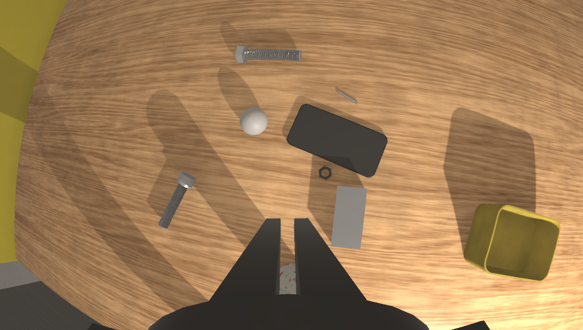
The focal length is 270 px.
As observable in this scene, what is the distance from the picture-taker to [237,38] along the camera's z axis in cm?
48.7

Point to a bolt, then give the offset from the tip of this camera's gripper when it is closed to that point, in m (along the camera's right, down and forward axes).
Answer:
[177, 198], offset (-0.200, 0.034, 0.335)

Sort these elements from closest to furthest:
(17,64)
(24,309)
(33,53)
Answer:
(24,309)
(17,64)
(33,53)

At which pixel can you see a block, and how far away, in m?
[348,217], 0.389 m

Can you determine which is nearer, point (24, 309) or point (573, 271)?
point (573, 271)

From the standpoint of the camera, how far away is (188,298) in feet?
1.478

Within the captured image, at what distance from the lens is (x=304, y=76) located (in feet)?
1.496

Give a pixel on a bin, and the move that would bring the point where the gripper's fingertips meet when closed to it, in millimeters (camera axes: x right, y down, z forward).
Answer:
(511,242), offset (395, 113, 248)

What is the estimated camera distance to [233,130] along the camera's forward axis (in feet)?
1.533

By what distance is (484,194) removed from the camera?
0.384m

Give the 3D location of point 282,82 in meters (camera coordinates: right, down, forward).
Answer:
(-0.016, -0.144, 0.461)

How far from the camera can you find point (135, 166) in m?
0.497

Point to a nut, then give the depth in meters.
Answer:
[320,172], 0.425 meters

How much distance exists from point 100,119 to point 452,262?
789 millimetres

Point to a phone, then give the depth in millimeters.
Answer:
[337, 140], 427 millimeters

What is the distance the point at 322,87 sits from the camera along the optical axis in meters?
0.449

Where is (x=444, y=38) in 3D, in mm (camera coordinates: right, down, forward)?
(289, -238, 420)

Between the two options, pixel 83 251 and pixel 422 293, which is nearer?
pixel 422 293

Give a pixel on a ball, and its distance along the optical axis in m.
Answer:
[253,121], 0.416 m

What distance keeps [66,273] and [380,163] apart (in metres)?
0.812

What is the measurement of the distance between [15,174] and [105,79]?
552 millimetres

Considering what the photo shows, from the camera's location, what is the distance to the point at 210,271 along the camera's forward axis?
449 millimetres

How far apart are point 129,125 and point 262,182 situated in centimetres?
32.8
